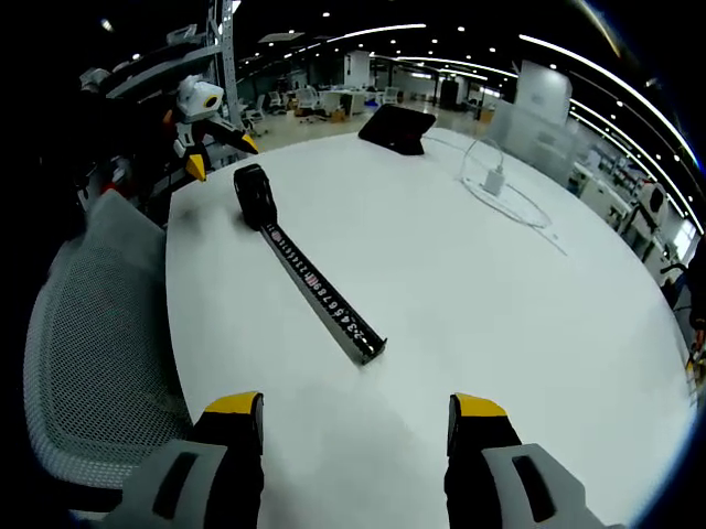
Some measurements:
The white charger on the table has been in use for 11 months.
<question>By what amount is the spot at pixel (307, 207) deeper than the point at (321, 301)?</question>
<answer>approximately 11.2 cm</answer>
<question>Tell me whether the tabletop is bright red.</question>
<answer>No, it's white.</answer>
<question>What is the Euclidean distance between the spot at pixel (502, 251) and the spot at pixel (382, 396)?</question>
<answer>approximately 25.0 cm</answer>
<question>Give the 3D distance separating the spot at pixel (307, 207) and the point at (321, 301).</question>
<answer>approximately 17.5 cm</answer>
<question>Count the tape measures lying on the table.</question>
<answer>One tape measure.</answer>
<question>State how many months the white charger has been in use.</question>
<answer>The white charger has been in use for 11 months.</answer>
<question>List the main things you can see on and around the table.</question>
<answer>I can see an extended black tape measure, a dark flat device on a stand, a white charger with a cable, a mesh chair and gripper fingers with yellow tips.</answer>
